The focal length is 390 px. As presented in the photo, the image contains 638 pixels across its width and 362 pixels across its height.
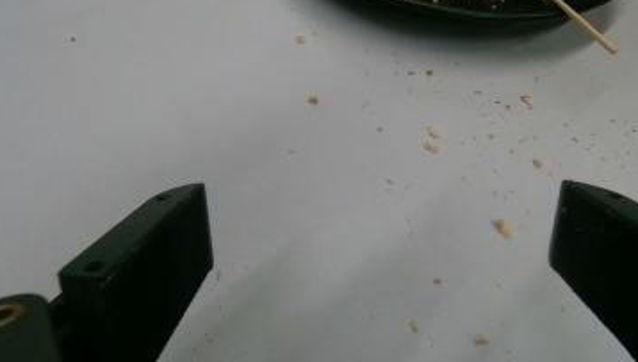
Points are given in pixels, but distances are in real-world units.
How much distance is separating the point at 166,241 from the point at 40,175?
101 mm

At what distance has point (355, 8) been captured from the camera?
0.683ft

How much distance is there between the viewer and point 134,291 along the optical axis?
0.211 feet

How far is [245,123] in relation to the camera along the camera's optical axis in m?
0.161

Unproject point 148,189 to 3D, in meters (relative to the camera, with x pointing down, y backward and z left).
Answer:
(0.003, -0.142, 0.061)

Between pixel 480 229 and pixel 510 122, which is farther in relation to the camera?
pixel 510 122

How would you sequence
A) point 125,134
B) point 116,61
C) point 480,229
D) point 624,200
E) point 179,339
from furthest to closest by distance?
point 116,61, point 125,134, point 480,229, point 179,339, point 624,200

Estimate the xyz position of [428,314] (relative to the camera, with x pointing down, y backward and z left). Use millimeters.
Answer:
(41, -118, -34)

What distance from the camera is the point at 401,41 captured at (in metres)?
0.193

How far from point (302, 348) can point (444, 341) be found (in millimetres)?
42

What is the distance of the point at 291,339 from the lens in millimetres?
114

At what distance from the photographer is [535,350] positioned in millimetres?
112

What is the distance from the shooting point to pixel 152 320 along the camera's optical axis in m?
0.070

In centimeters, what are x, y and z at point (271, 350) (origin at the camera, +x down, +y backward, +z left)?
(4.9, -11.2, 1.3)

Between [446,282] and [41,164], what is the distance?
151 millimetres

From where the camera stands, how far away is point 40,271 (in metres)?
0.125

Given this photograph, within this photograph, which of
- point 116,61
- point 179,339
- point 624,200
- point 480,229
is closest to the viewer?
point 624,200

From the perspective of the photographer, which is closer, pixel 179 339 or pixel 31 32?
pixel 179 339

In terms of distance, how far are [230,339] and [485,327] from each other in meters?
0.076

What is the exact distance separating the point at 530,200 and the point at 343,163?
7.2 centimetres

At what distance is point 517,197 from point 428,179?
3.4 cm

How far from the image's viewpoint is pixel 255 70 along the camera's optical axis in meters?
0.179

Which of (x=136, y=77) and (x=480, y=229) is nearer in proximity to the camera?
(x=480, y=229)
